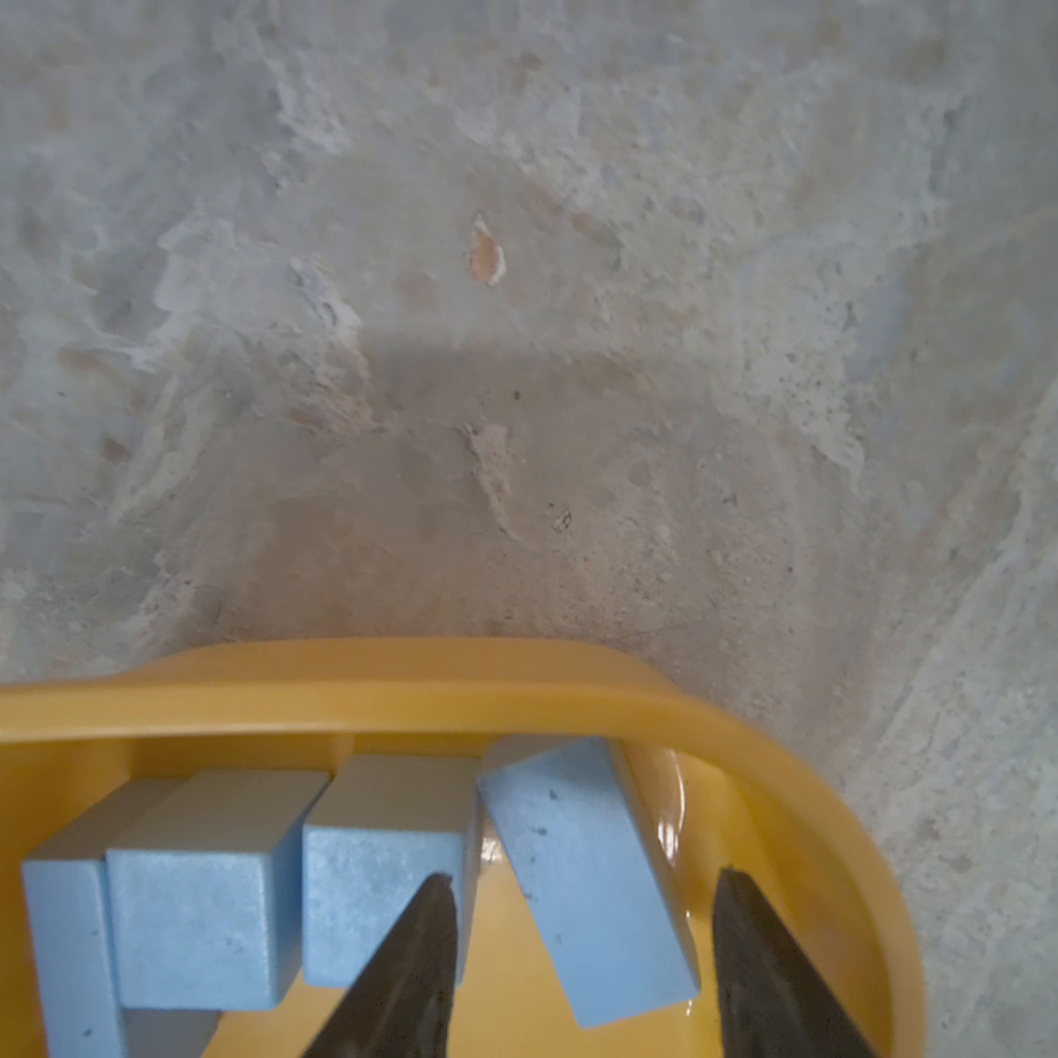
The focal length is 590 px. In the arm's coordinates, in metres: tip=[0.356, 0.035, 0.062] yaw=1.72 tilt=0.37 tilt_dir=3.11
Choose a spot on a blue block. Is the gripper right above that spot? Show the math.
Blue block: pixel (559, 795)
Going straight down, the gripper lands at: (581, 818)
Error right in the picture ≈ -0.004 m
Error up in the picture ≈ 0.005 m
Picture right, in the arm's axes = (cos(yaw), sin(yaw)) = (cos(1.72), sin(1.72)) = (-0.149, 0.989)
Picture up, in the arm's axes = (-sin(yaw), cos(yaw)) = (-0.989, -0.149)
Move = error right × picture right + error up × picture up = -0.004 × (-0.149, 0.989) + 0.005 × (-0.989, -0.149) = (-0.004, -0.005) m
Goal = tip + move = (0.356, 0.035) + (-0.004, -0.005) = (0.352, 0.030) m
Length of the move = √((-0.004)² + (-0.005)²) = 0.006 m
Lined up (within 0.02 m)? 0.006 < 0.02, so yes
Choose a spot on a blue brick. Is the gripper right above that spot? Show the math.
Blue brick: pixel (206, 865)
Going straight down, the gripper lands at: (581, 818)
Error right in the picture ≈ -0.068 m
Error up in the picture ≈ -0.002 m
Picture right, in the arm's axes = (cos(yaw), sin(yaw)) = (cos(1.72), sin(1.72)) = (-0.149, 0.989)
Picture up, in the arm's axes = (-sin(yaw), cos(yaw)) = (-0.989, -0.149)
Move = error right × picture right + error up × picture up = -0.068 × (-0.149, 0.989) + (-0.002) × (-0.989, -0.149) = (0.012, -0.067) m
Goal = tip + move = (0.356, 0.035) + (0.012, -0.067) = (0.368, -0.032) m
Length of the move = √(0.012² + (-0.067)²) = 0.068 m
Lined up (within 0.02 m)? 0.068 ≥ 0.02, so no
